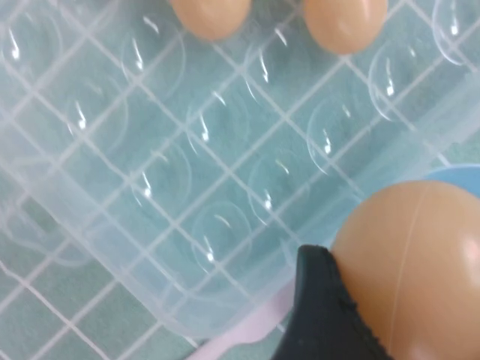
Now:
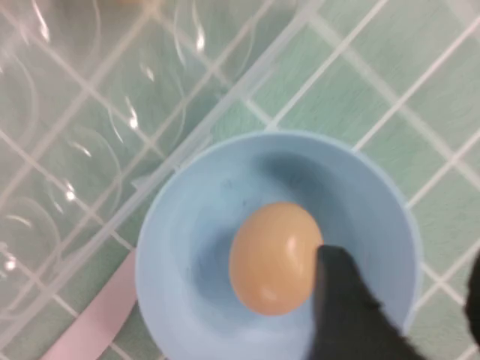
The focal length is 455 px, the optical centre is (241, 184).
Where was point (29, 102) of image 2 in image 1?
[234, 127]
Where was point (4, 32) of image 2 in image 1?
[221, 70]
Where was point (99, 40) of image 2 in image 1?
[298, 81]
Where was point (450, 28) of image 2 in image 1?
out of view
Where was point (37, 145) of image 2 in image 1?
[236, 162]
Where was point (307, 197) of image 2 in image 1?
hidden
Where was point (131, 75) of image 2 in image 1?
[321, 110]
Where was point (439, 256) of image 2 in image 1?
out of view
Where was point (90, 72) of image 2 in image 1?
[287, 106]
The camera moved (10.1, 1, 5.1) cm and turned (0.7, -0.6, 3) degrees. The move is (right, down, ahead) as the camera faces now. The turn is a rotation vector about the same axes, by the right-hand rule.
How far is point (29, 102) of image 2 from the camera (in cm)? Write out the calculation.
In image 1: (234, 127)
Lens distortion: small
Without the rotation = (234, 127) rotated by (-0.7, 0.6, -3) degrees = (236, 133)
Shift in x = 236 - 29 = 207 px
Pixels from centre = 236 - 241 = -5 px
Depth = (focal length · move right - pixels from centre · move ahead) / shift = (455 · 10.1 - (-5) · 5.1) / 207 = (4595.5 - (-25.5)) / 207 = 4621 / 207 = 22.3 cm
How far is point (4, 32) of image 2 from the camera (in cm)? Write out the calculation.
In image 1: (221, 70)
Lens distortion: small
Without the rotation = (221, 70) rotated by (-0.7, 0.6, -3) degrees = (220, 77)
Shift in x = 220 - 4 = 216 px
Pixels from centre = 220 - 241 = -21 px
Depth = (focal length · move right - pixels from centre · move ahead) / shift = (455 · 10.1 - (-21) · 5.1) / 216 = (4595.5 - (-107.1)) / 216 = 4702.6 / 216 = 21.8 cm
